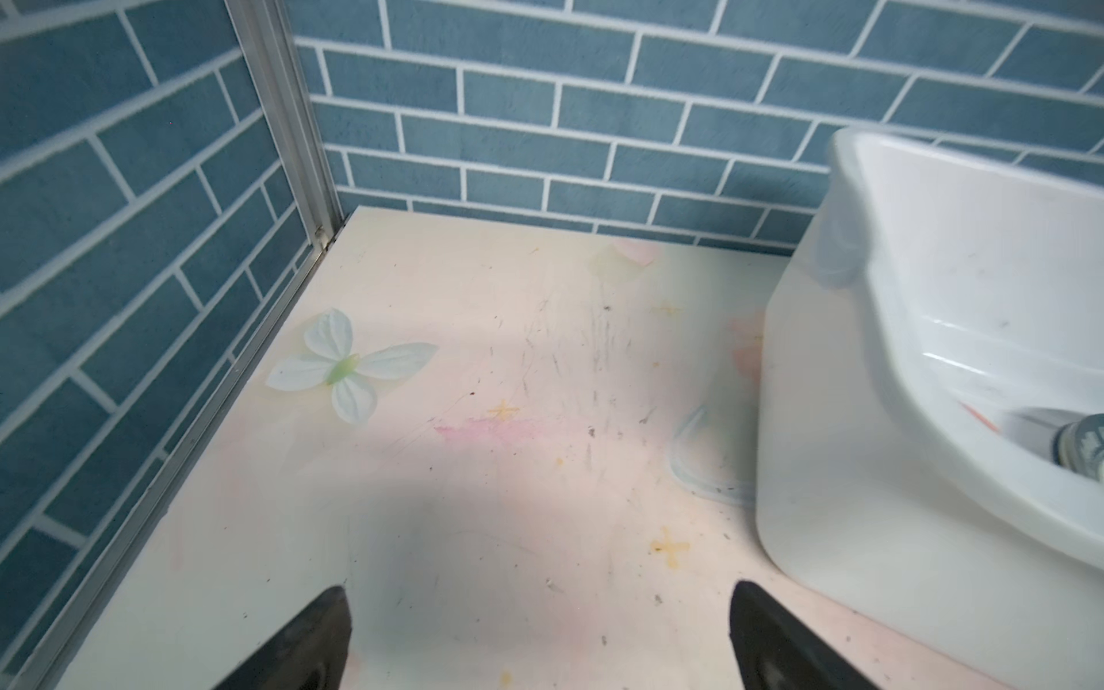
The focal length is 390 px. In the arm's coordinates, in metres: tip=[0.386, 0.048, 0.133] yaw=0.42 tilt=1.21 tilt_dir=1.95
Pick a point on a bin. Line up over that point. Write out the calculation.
Bin: at (837, 447)
Where the gripper would land: (504, 678)
Error right in the picture ~ 0.133 m
Error up in the picture ~ 0.063 m
Picture right, in the arm's axes = (cos(yaw), sin(yaw)) = (cos(0.42), sin(0.42)) = (0.913, 0.408)
Picture up, in the arm's axes = (-sin(yaw), cos(yaw)) = (-0.408, 0.913)
Move = error right * picture right + error up * picture up = 0.133 * (0.913, 0.408) + 0.063 * (-0.408, 0.913) = (0.096, 0.112) m
Goal = tip + move = (0.386, 0.048) + (0.096, 0.112) = (0.482, 0.160) m
Distance to move = sqrt(0.096**2 + 0.112**2) = 0.148 m
Lined up already (within 0.02 m)? 0.148 >= 0.02, so no
